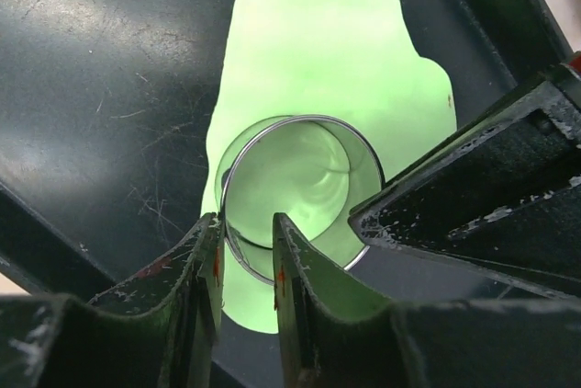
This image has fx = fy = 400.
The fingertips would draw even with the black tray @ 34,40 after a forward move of 0.061 m.
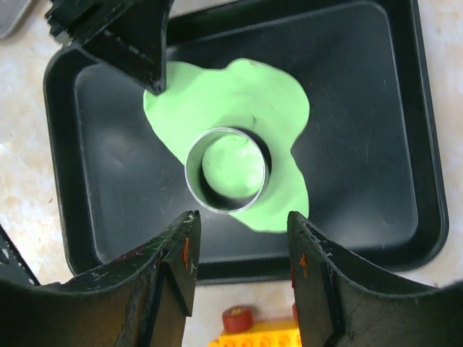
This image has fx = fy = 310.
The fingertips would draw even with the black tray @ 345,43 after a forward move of 0.180 m.
